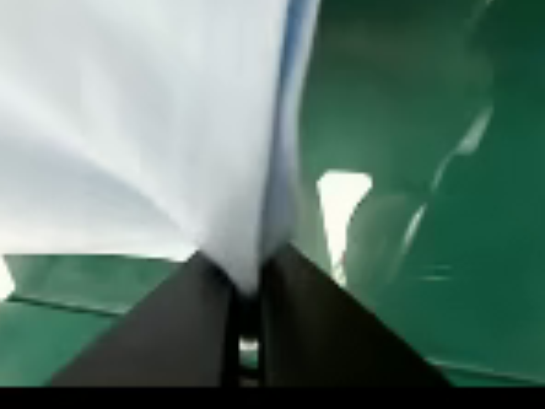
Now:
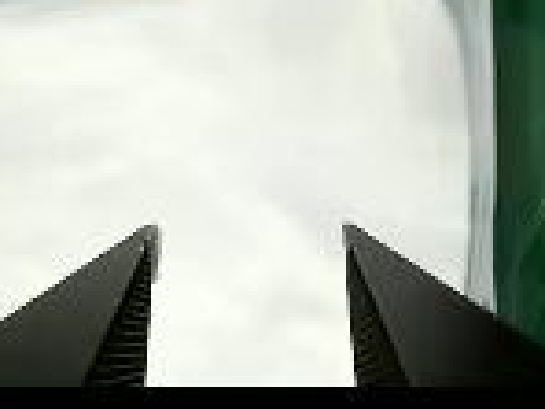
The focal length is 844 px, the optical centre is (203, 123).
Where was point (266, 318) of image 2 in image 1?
out of view
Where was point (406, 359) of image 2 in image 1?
on the gripper
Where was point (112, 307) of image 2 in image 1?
on the gripper
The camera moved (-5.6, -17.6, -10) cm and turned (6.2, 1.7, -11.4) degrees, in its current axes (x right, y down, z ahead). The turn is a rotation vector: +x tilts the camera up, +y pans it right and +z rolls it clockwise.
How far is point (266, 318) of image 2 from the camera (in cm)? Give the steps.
Same point in image 1: out of view, so can't triangulate
Estimated depth ≈ 31.0 cm
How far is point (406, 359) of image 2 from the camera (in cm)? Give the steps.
Same point in image 1: it moves with the camera, so can't triangulate
Estimated depth ≈ 12.8 cm
